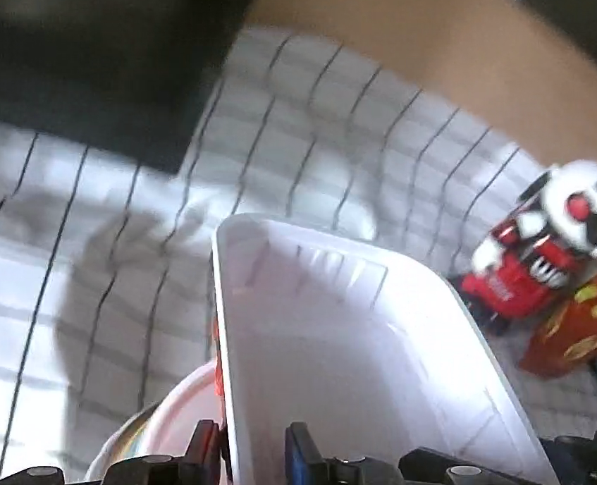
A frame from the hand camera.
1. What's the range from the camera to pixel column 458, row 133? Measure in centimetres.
55.1
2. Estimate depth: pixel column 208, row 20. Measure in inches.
11.9
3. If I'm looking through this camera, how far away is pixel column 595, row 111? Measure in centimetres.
52.3
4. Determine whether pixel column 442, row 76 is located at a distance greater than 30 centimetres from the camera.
Yep
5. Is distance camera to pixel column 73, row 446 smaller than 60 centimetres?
Yep
